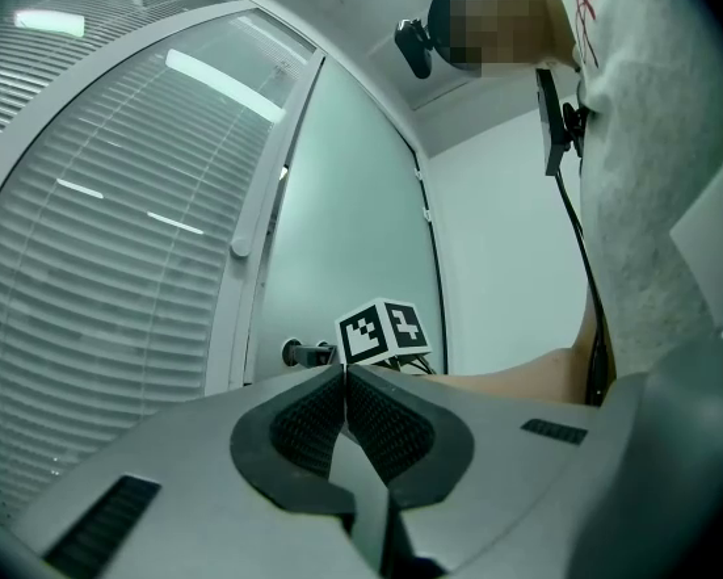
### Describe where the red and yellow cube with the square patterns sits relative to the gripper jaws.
The patterned cube is actually black and white, and it appears just beyond the tips of the gripper jaws.

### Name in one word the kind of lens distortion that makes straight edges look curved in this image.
Fisheye

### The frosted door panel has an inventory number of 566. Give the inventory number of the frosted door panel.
The frosted door panel's inventory number is 566.

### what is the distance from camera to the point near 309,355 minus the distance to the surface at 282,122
-0.095 m

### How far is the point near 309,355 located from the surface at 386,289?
0.373 m

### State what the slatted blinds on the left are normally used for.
They are normally used to control light and provide privacy at a window or glass panel.

